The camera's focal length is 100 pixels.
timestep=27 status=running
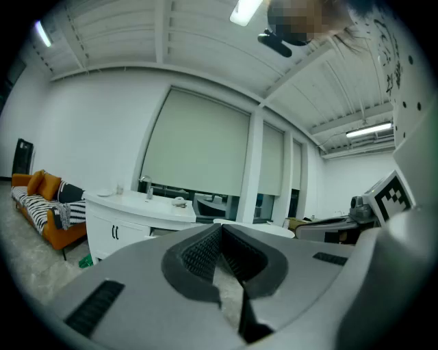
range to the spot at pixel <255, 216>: 2.11 m.
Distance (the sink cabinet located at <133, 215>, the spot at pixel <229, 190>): 1.27 m.
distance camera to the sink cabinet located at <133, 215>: 0.63 m.
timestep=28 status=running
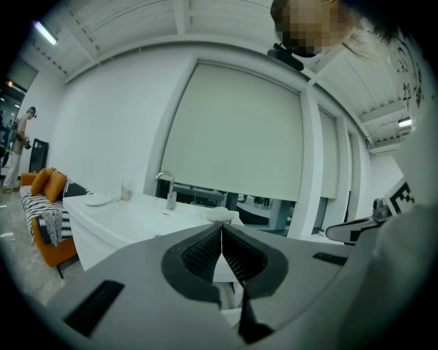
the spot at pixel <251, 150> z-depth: 0.98 m.
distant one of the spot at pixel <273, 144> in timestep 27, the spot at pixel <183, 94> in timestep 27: The spot at pixel <273, 144> in timestep 27.
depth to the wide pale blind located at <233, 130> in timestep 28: 0.97 m.
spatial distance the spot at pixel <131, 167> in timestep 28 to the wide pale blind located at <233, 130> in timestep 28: 0.97 m.
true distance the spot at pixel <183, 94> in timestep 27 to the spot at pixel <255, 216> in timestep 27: 2.78 m.
